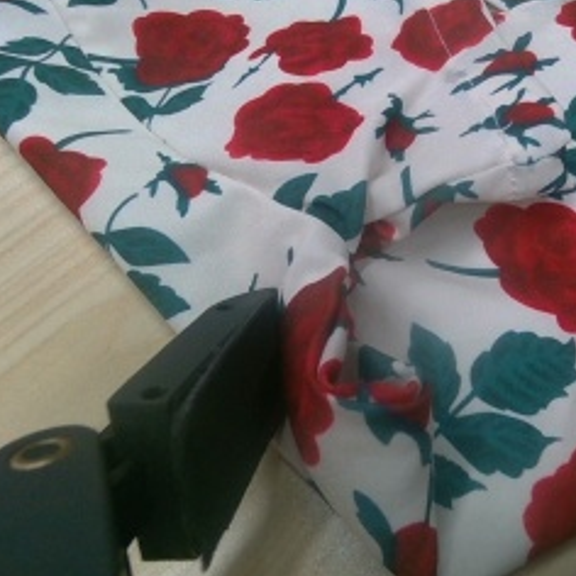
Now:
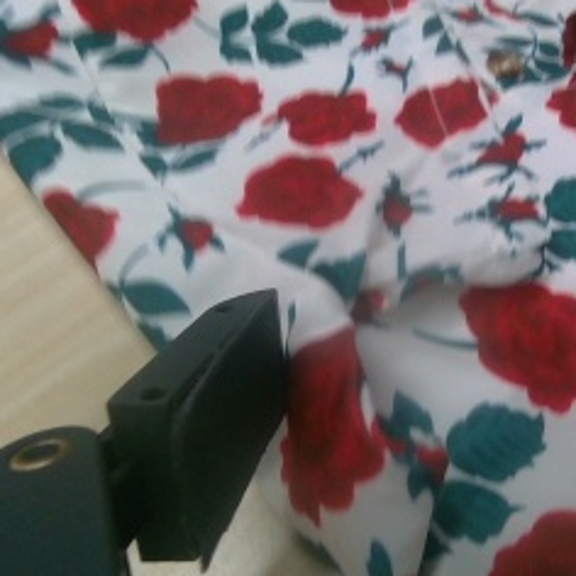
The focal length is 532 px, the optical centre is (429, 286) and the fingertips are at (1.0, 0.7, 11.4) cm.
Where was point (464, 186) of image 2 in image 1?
[471, 101]
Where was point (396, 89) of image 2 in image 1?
[392, 12]
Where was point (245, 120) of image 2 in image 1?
[232, 56]
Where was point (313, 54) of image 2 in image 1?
out of view
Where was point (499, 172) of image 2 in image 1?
[508, 80]
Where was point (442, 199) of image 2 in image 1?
[448, 118]
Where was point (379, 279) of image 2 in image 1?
[384, 208]
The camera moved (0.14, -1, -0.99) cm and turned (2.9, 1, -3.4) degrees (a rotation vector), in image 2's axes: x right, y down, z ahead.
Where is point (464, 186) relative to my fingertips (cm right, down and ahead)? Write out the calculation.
Match in image 1: (471, 101)
Lens distortion: small
Without the rotation = (471, 101) rotated by (-2.9, -1, 3.4) degrees = (471, 133)
Shift in y = 133 - 186 = -53 px
Pixels from centre = 133 - 286 = -153 px
Depth = (focal length · move down - pixels from centre · move ahead) / shift = (532 · (-1) - (-153) · (-0.99)) / (-53) = (-532 - 151.47) / (-53) = -683.47 / (-53) = 12.9 cm
Right of the camera = (x - centre x) · depth / focal length = (464 - 429) · 12.9 / 532 = 0.8 cm
Down from the camera = (y - centre y) · depth / focal length = (186 - 286) · 12.9 / 532 = -2.4 cm
From the fingertips = (right, down, depth) - fingertips = (0.8, -2.4, 12.9) - (1.0, 0.7, 11.4) = (-0.2, -3.1, 1.5) cm
Between the fingers? no
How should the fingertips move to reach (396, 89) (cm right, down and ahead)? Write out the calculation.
Match in image 1: (392, 12)
Lens distortion: small
Without the rotation = (392, 12) rotated by (-2.9, -1, 3.4) degrees = (399, 43)
Shift in y = 43 - 89 = -46 px
Pixels from centre = 43 - 286 = -243 px
Depth = (focal length · move down - pixels from centre · move ahead) / shift = (532 · (-1) - (-243) · (-0.99)) / (-46) = (-532 - 240.57) / (-46) = -772.57 / (-46) = 16.8 cm
Right of the camera = (x - centre x) · depth / focal length = (396 - 429) · 16.8 / 532 = -1.0 cm
Down from the camera = (y - centre y) · depth / focal length = (89 - 286) · 16.8 / 532 = -6.2 cm
From the fingertips = (right, down, depth) - fingertips = (-1.0, -6.2, 16.8) - (1.0, 0.7, 11.4) = (-2.0, -6.9, 5.4) cm
Between the fingers? no
